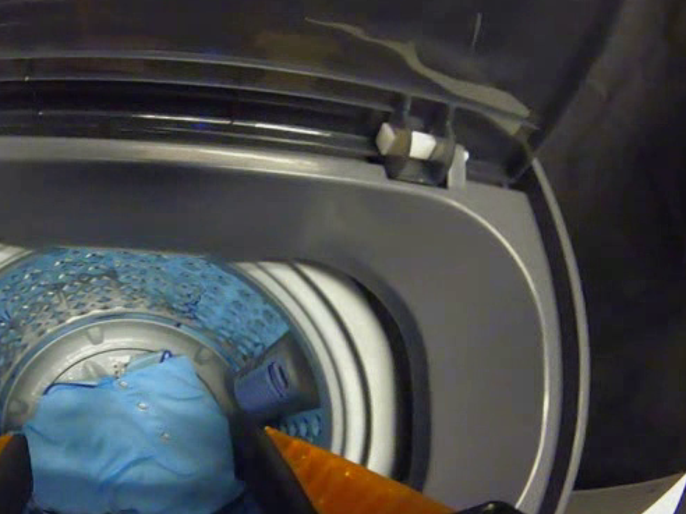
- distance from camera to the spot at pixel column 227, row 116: 16.9 cm.
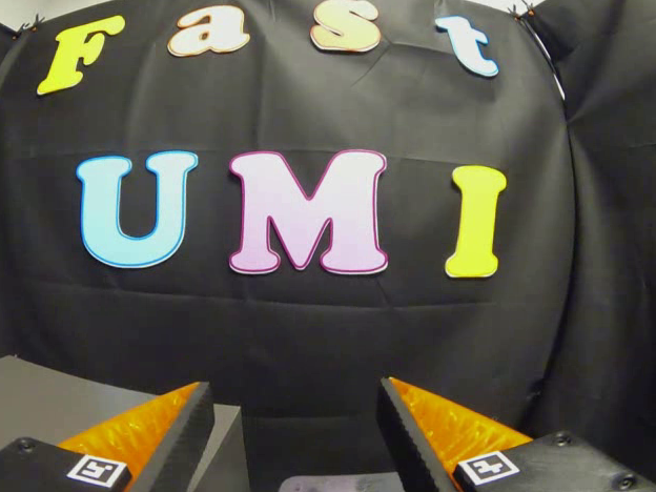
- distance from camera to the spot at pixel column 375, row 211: 76.7 cm.
